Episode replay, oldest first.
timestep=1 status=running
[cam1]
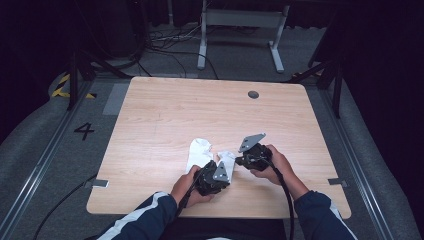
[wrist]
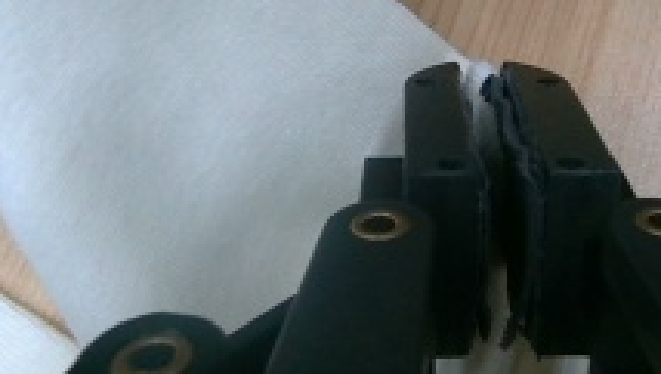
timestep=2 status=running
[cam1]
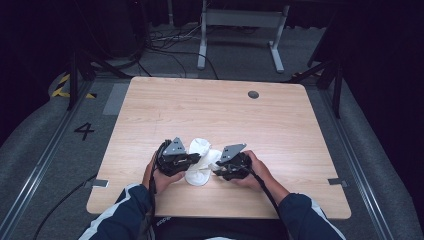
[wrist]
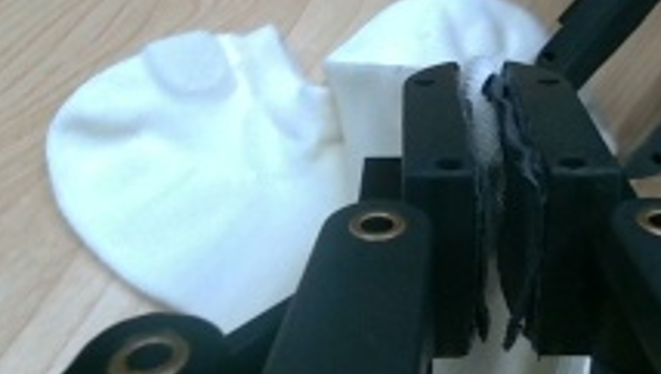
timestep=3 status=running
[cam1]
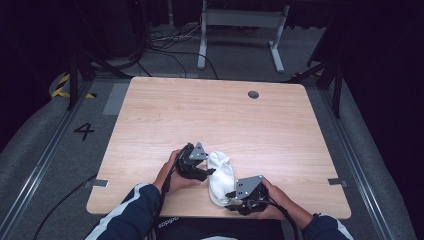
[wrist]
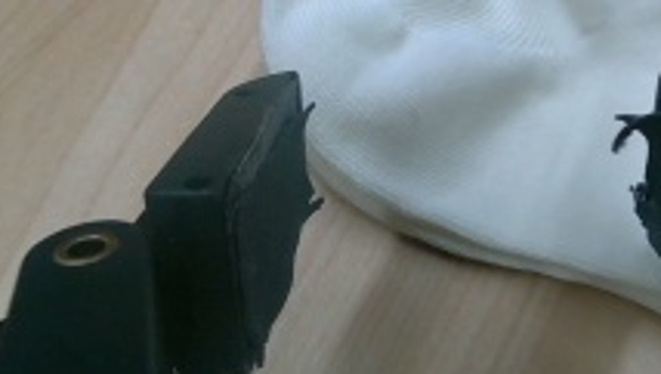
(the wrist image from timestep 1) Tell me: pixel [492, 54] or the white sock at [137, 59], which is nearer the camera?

The white sock at [137, 59]

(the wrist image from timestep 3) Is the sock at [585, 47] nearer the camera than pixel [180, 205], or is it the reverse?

Pixel [180, 205]

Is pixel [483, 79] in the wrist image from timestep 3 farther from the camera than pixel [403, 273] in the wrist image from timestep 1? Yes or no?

Yes

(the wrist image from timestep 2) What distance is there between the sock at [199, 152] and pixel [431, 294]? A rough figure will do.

Roughly 118 mm

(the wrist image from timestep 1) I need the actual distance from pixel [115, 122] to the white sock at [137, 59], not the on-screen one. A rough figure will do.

Roughly 8 mm

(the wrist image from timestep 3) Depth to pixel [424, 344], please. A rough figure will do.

Roughly 116 mm

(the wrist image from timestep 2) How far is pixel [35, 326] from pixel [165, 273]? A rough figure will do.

Roughly 29 mm

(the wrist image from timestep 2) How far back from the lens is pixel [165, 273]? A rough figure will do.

Roughly 163 mm

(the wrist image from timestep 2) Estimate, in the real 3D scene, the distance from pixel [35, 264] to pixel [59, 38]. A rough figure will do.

Roughly 77 mm

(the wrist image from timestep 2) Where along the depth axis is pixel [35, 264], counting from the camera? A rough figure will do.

Roughly 170 mm

